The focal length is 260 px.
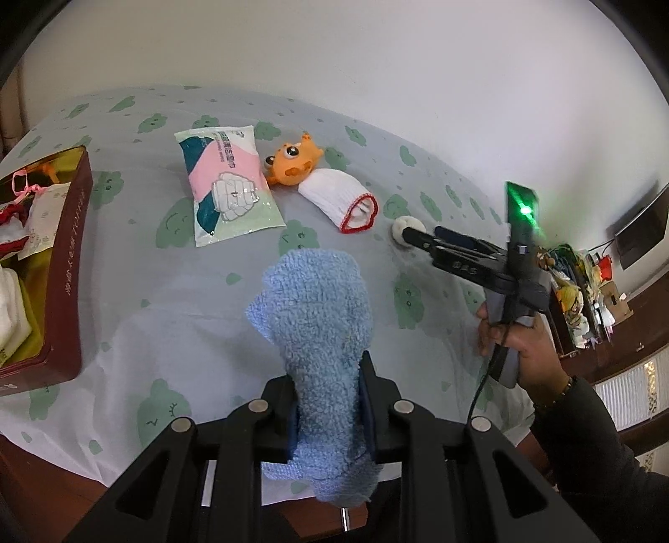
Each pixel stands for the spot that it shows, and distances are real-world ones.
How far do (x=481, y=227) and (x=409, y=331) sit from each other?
14.38 inches

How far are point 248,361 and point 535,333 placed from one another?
0.27m

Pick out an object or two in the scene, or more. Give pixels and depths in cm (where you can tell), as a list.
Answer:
- cluttered shelf [586, 293]
- fluffy blue cloth [318, 334]: 10.5 cm
- orange plush toy [293, 161]: 25.1 cm
- dark red box [63, 267]
- red cuff [341, 196]: 27.1 cm
- ball [398, 235]: 30.5 cm

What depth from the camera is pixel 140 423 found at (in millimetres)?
119

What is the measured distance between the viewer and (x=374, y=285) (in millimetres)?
259

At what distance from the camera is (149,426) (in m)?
0.12

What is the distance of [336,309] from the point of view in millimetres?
111

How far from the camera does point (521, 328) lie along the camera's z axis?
0.20 metres

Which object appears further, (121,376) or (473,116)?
(473,116)

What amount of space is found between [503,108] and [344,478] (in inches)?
28.58

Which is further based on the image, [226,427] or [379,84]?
[379,84]

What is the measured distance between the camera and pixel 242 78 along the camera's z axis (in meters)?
0.36

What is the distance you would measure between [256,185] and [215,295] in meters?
0.12

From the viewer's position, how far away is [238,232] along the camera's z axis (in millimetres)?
228

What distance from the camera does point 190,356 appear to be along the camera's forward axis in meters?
0.16

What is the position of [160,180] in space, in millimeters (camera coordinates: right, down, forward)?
(-190, -120, 222)

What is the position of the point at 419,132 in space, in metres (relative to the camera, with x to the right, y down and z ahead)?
(0.211, -0.368, 0.501)

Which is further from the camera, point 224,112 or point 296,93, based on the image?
point 296,93
